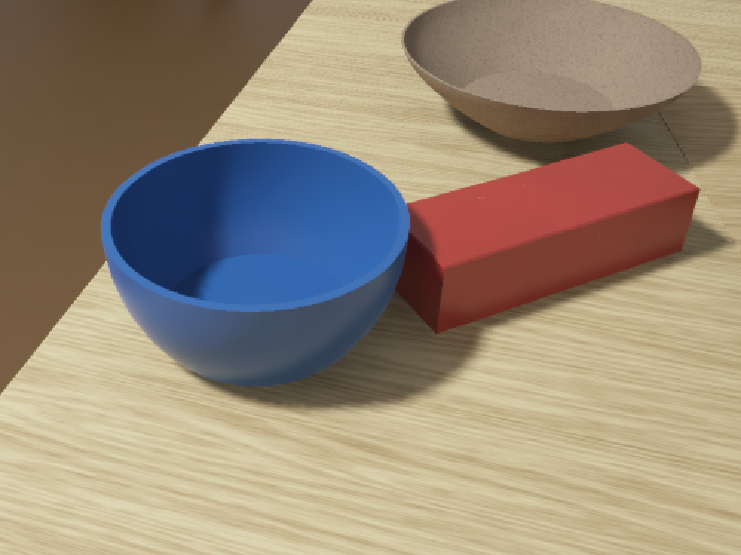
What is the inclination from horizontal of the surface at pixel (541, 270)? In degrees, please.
90 deg

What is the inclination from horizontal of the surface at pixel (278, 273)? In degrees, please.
0 deg

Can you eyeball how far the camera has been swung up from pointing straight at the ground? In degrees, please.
52 deg

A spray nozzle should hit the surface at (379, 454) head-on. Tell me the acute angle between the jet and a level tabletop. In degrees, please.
90 deg

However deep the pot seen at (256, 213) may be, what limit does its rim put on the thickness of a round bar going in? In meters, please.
0.10 m

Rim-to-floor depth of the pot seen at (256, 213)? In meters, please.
0.05 m

